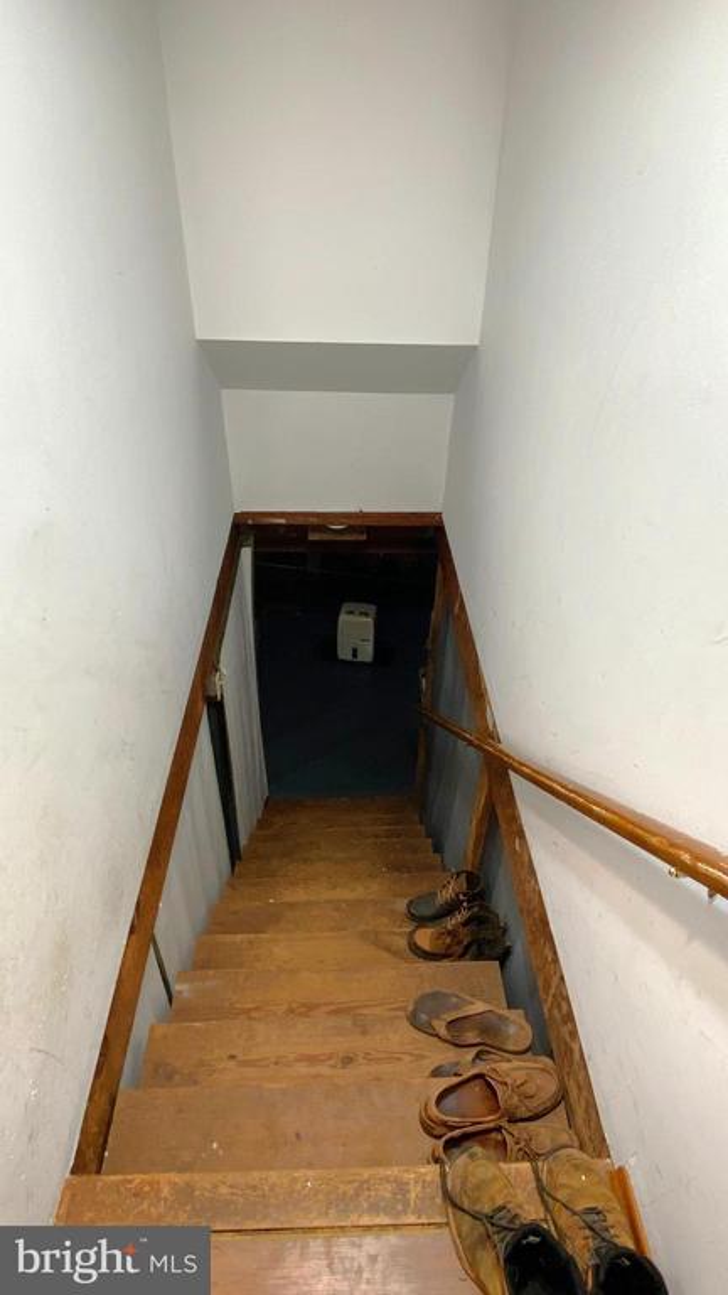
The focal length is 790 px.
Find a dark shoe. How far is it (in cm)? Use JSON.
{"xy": [595, 1225], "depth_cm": 107.1}
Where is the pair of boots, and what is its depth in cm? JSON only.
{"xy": [536, 1245], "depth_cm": 102.6}
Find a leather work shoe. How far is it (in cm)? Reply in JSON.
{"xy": [506, 1142], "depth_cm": 125.8}
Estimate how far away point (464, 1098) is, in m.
1.306
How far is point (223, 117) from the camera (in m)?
1.859
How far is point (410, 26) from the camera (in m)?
1.762
